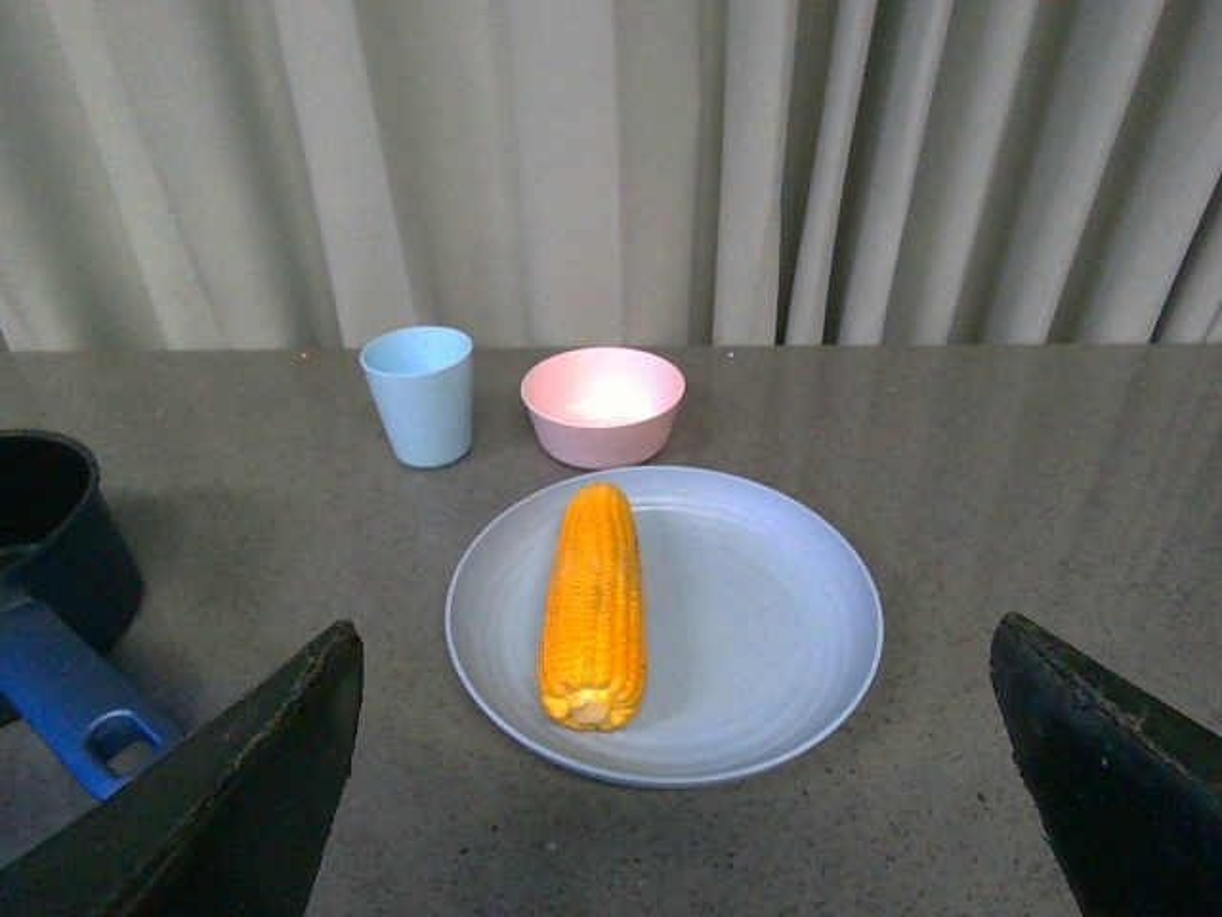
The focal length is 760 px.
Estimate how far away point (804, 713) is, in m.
0.35
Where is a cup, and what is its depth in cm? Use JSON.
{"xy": [422, 440], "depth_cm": 52.6}
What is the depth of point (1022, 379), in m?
0.65
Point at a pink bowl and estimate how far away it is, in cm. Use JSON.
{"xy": [600, 402], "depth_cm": 59.9}
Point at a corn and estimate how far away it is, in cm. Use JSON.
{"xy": [592, 648], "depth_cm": 34.1}
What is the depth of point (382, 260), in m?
0.66
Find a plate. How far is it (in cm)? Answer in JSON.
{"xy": [760, 600], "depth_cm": 42.2}
